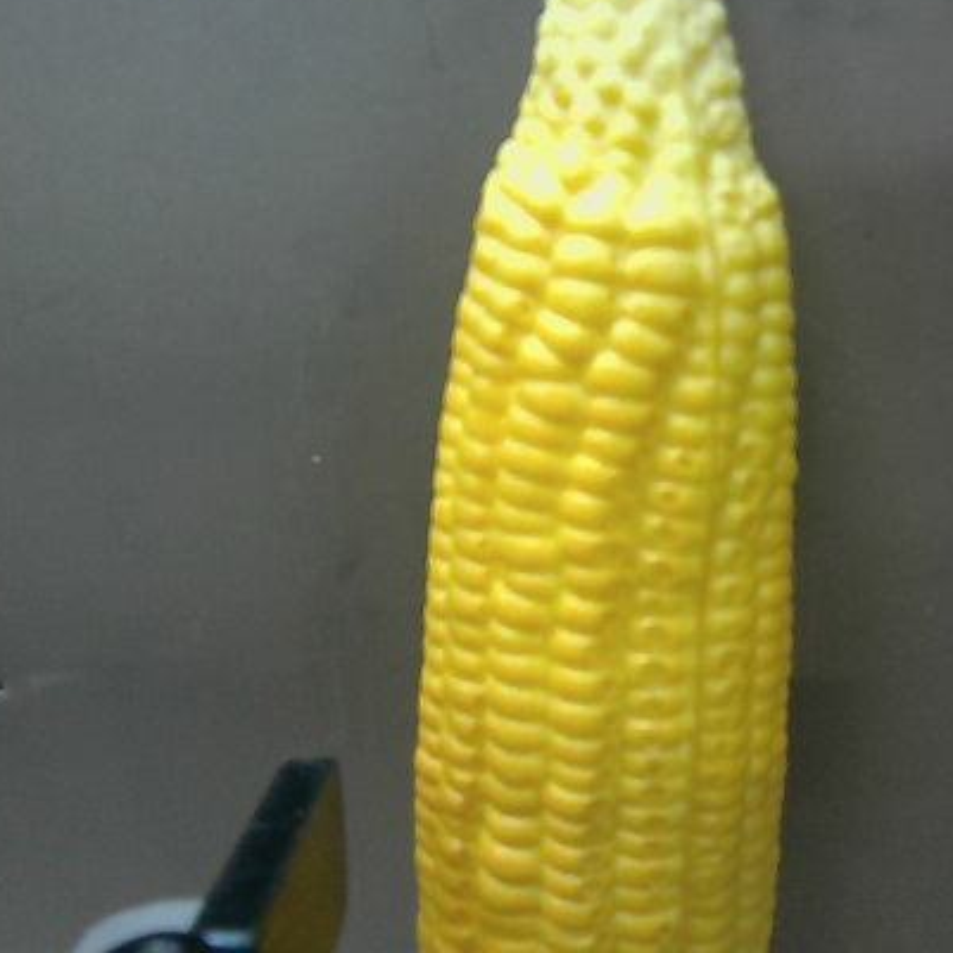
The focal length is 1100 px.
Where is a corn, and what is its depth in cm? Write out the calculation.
Position in the image: (607, 680)
Opposite edges: (445, 410), (791, 424)
Size in pixels = √((791 − 445)² + (424 − 410)²) = 346 px
True size ≈ 4.2 cm
Distance from the camera = focal length × true size / size in pixels = 1100 × 4.2 / 346 = 13.4 cm
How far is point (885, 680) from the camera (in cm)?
16.7
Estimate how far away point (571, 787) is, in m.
0.128
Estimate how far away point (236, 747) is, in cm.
19.0
